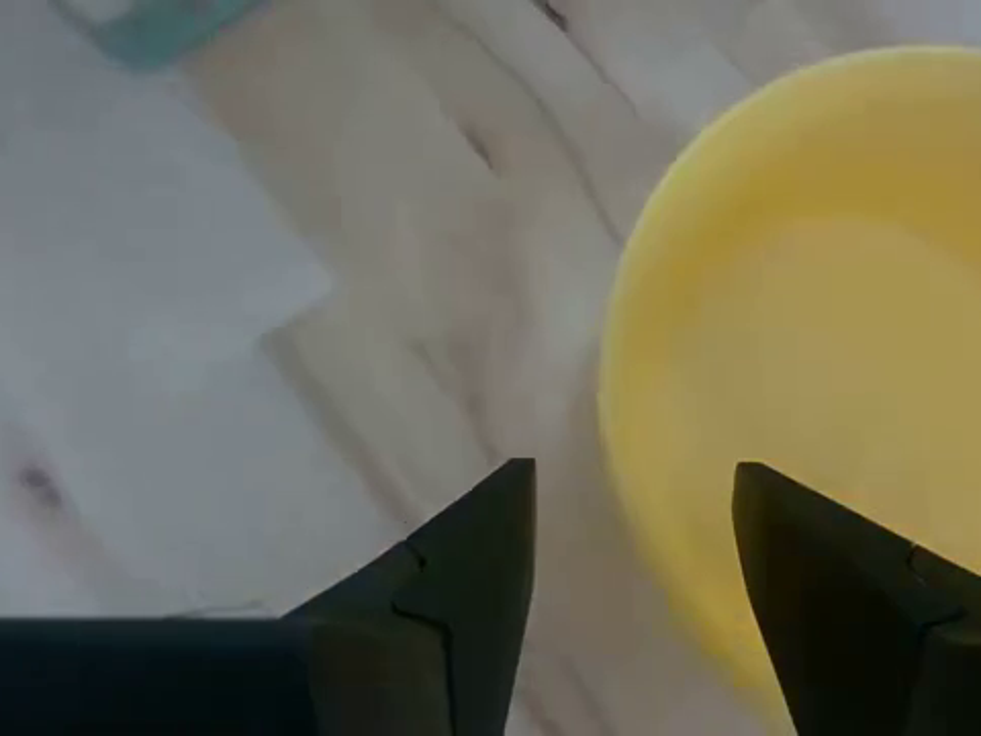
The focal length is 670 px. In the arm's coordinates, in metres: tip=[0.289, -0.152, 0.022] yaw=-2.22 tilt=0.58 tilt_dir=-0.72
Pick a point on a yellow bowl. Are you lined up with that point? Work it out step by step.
Yellow bowl: at (918, 326)
Spot straight below the gripper: (614, 497)
Gap right in the image: about 0.070 m
Gap up in the image: about 0.039 m
Image right, in the arm's axes = (cos(yaw), sin(yaw)) = (cos(-2.22), sin(-2.22)) = (-0.605, -0.797)
Image up, in the arm's axes = (-sin(yaw), cos(yaw)) = (0.797, -0.605)
Move = gap right * image right + gap up * image up = 0.070 * (-0.605, -0.797) + 0.039 * (0.797, -0.605) = (-0.011, -0.079) m
Goal = tip + move = (0.289, -0.152) + (-0.011, -0.079) = (0.278, -0.231) m
Length of the move = sqrt((-0.011)^2 + (-0.079)^2) = 0.080 m
Lined up (within 0.02 m)? 0.080 >= 0.02, so no
